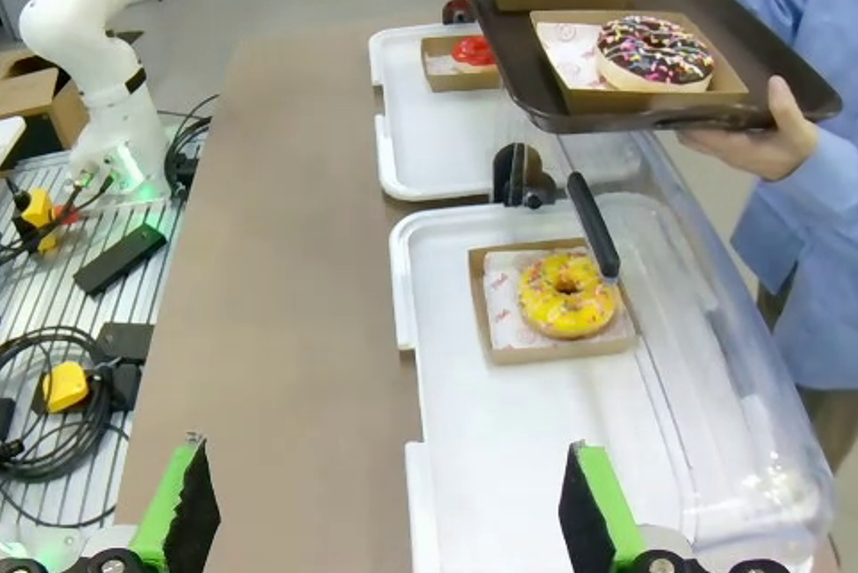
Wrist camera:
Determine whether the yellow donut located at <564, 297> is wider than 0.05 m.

Yes.

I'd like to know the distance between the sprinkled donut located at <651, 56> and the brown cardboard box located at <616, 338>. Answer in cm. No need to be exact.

25 cm.

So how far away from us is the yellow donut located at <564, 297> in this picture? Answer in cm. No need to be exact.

57 cm.

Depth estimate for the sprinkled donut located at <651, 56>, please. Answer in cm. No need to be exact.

45 cm.

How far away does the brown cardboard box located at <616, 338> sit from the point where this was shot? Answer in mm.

551 mm.

